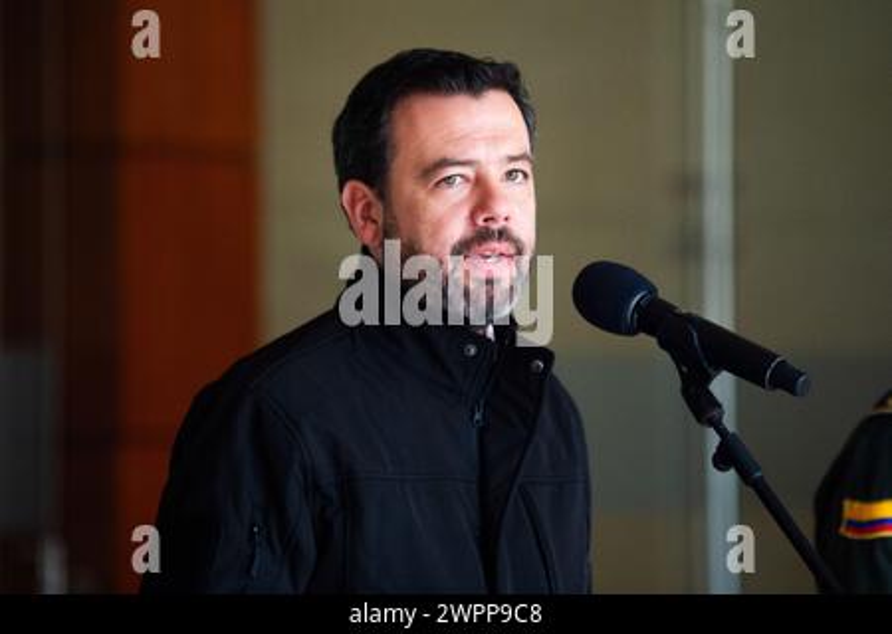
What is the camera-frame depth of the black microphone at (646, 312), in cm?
429.7
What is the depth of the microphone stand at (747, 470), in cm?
423.1
